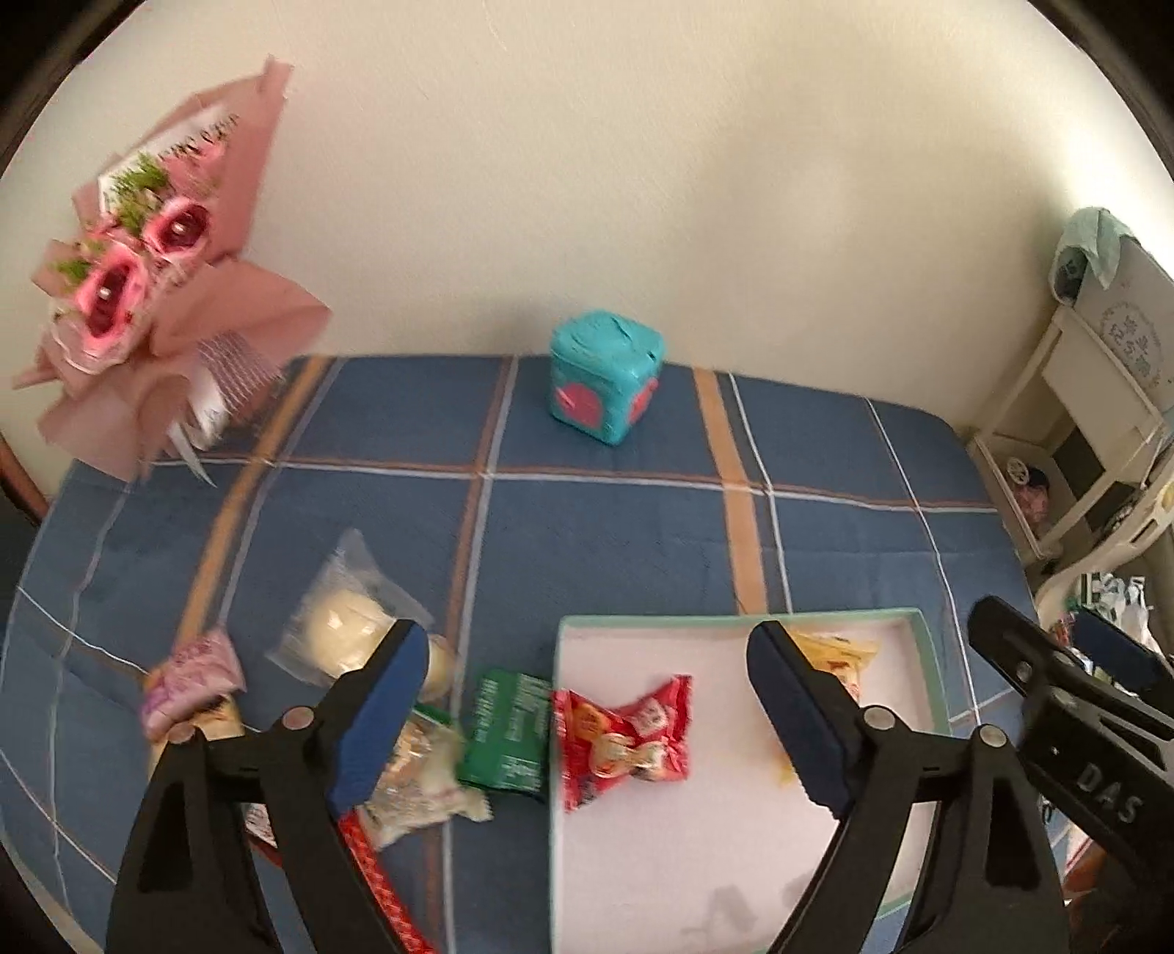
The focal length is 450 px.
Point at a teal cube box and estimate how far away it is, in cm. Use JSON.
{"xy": [606, 386], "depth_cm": 35.3}
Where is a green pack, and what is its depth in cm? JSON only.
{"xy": [511, 734], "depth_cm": 23.0}
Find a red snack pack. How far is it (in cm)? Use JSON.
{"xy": [624, 738], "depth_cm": 22.8}
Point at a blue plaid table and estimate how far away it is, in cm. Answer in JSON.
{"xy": [624, 529], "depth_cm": 34.3}
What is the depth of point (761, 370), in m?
0.490
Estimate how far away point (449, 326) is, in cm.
43.8
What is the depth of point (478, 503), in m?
0.347
